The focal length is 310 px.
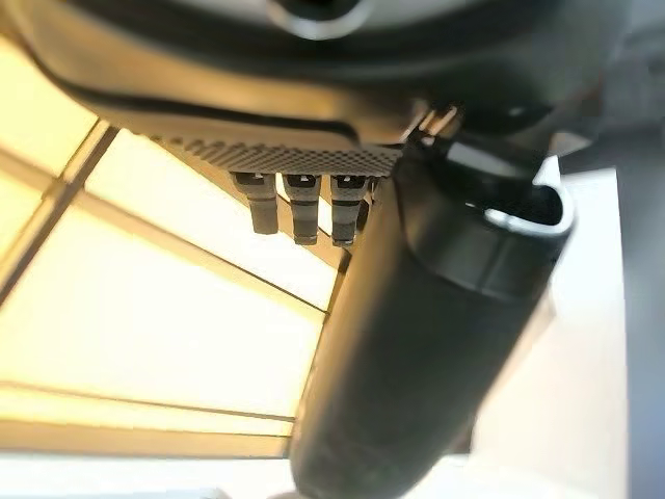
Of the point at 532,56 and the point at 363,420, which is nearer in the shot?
the point at 532,56

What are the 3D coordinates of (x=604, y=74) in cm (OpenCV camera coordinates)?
(3.8, -2.8, 4.6)

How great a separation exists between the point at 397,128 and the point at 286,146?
2.4cm

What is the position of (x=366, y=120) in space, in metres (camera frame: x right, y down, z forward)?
(0.003, -0.025, 0.056)

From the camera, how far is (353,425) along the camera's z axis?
0.239ft

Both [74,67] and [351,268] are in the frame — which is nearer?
[74,67]

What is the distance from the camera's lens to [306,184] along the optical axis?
12.6 cm

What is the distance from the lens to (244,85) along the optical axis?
5.0cm

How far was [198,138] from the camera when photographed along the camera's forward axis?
0.209 feet

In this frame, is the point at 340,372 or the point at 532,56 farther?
the point at 340,372

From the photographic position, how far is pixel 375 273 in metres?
0.059

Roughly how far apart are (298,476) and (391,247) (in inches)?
3.02

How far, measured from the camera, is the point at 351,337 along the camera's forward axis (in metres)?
0.066

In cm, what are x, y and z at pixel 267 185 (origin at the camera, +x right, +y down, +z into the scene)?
(-3.1, -3.1, 12.5)

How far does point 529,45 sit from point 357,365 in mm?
61

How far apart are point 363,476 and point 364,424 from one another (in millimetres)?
18

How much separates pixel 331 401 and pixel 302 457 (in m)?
0.029

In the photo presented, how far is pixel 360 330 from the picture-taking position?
6.4 cm

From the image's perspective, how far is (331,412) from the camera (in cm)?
7.5

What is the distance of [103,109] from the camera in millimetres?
54
